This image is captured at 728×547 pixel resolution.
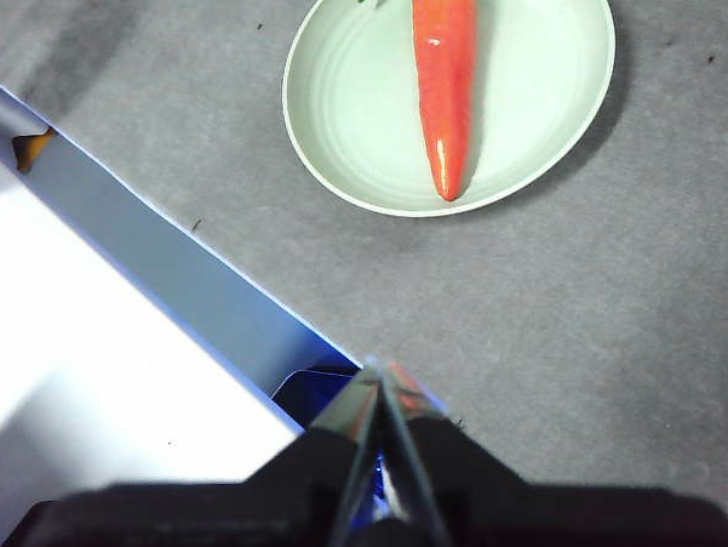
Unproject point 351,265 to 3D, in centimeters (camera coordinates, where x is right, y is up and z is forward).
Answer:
(-0.7, 0.5, 33.1)

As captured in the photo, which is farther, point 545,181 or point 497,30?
point 497,30

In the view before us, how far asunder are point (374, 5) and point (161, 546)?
389mm

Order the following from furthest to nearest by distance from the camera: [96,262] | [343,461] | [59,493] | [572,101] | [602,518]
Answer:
[96,262] > [59,493] > [572,101] > [343,461] > [602,518]

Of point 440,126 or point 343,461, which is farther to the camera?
point 440,126

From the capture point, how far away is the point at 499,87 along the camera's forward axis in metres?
0.331

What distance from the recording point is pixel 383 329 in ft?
1.028

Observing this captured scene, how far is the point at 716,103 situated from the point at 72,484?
0.447m

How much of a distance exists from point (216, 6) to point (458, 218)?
0.262 m

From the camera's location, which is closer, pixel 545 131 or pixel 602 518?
pixel 602 518

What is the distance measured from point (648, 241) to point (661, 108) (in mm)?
79

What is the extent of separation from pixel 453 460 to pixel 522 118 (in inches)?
10.83

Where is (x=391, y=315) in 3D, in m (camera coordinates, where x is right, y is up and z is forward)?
(0.016, -0.025, 0.314)

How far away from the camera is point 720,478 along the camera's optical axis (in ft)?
0.803

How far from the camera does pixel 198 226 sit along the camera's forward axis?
371 mm

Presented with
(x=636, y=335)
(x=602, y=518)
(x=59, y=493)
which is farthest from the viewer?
(x=59, y=493)

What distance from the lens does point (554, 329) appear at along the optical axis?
0.284 metres

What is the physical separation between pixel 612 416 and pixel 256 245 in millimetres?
228

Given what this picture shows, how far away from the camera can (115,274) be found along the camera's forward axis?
1.449 ft

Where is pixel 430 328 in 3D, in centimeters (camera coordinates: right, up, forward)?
(3.7, -3.1, 30.5)

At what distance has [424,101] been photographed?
1.030 feet

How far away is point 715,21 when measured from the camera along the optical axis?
0.302 m

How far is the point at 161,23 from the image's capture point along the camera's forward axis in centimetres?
43.5
